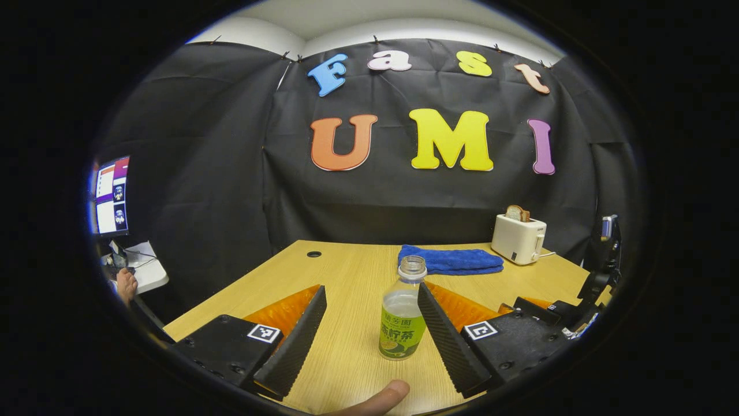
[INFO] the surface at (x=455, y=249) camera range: 64.1 cm.
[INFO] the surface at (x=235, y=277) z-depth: 58.5 cm.
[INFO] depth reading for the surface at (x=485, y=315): 7.8 cm.
